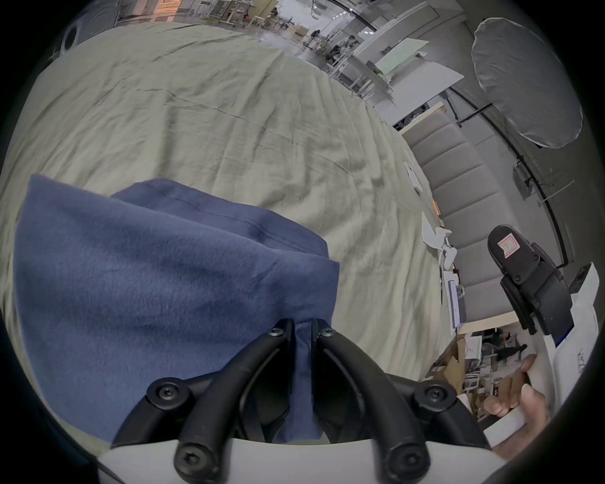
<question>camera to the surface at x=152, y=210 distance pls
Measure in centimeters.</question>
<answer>It's roughly 8.9 cm from the lens.</answer>
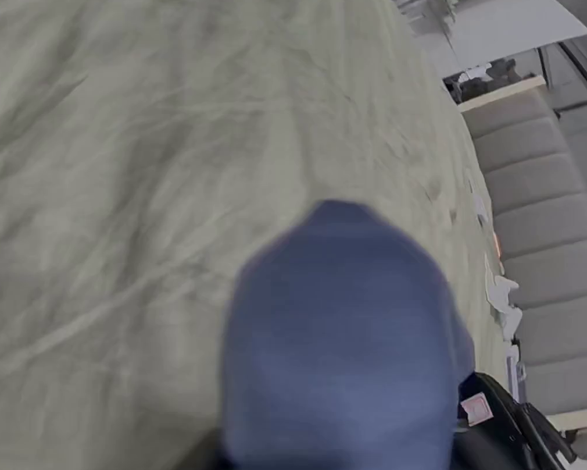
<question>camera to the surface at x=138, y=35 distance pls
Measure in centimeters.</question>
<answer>It's roughly 10.0 cm from the lens.</answer>
